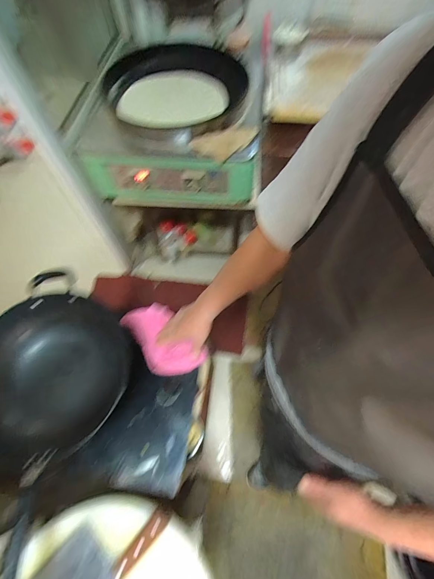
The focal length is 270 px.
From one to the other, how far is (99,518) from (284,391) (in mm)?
444

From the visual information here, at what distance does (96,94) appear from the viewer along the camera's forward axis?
0.899 m

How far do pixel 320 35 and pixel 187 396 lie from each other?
1.379 m

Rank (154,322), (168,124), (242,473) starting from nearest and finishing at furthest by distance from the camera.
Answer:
(154,322)
(168,124)
(242,473)

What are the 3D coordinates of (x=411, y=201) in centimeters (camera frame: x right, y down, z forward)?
(13.6, -6.2, 19.1)

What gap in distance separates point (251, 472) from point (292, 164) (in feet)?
4.153

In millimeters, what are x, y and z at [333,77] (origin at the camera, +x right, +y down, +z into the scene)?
(461, -837, 1078)

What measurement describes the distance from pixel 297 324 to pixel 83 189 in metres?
1.110

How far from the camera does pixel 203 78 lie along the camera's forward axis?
1026mm

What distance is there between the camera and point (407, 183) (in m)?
0.194

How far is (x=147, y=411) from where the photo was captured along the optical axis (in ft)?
2.132

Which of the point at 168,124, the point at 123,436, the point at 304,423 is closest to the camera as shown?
the point at 304,423

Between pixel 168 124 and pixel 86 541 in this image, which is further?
pixel 168 124

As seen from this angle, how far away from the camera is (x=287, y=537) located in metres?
1.137

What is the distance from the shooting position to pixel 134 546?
48.8 cm

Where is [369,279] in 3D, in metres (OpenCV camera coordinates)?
(0.125, -0.008, 0.224)

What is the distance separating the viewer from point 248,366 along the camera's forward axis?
1.416 m

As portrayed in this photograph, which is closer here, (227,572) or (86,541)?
(86,541)

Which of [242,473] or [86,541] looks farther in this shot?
[242,473]

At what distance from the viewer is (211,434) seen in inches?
50.99

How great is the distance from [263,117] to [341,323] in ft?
3.259

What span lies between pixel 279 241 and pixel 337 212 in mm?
150

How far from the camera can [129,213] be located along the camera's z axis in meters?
1.332
